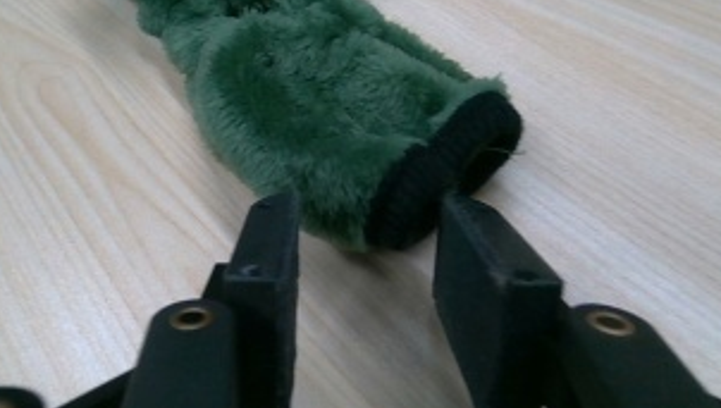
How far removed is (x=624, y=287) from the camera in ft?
0.389

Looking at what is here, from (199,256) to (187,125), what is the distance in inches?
1.73

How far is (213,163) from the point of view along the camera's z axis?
0.145m

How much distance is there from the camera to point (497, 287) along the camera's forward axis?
0.071 meters

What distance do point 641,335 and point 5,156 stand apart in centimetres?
17.5

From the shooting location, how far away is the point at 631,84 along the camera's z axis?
0.142m

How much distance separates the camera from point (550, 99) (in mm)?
143

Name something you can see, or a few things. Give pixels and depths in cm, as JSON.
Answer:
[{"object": "black cuff", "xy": [445, 165], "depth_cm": 10.0}]

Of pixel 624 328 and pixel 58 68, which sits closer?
pixel 624 328

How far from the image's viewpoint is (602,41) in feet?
0.488

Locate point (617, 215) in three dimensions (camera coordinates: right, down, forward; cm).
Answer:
(5.9, 0.3, 12.6)

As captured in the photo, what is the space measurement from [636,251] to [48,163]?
0.162 m

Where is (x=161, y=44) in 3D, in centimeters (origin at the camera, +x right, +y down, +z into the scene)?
(-6.8, -5.4, 17.0)

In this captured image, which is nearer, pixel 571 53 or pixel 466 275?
pixel 466 275

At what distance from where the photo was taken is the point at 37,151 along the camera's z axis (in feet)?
0.508

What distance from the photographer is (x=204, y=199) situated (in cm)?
14.0

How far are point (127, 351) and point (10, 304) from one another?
39 mm

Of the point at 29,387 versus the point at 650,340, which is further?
the point at 29,387
